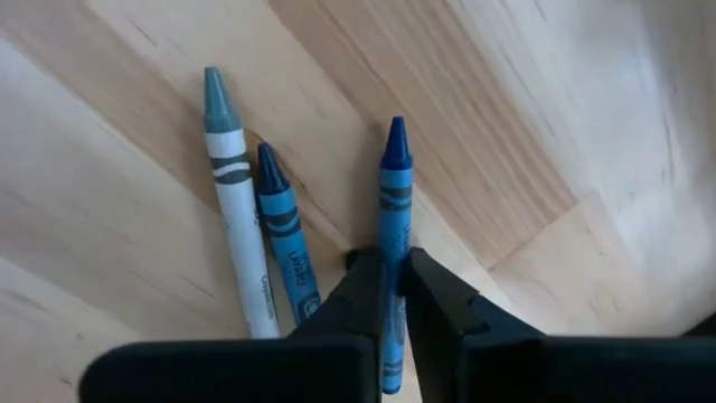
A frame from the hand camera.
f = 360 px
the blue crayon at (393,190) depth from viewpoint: 3.6 in.
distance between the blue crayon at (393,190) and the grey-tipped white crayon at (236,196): 1.5 in.
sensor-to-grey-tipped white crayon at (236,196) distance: 3.4 in.
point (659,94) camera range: 4.2 in.
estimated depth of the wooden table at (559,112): 4.0 in.
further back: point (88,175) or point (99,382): Point (88,175).
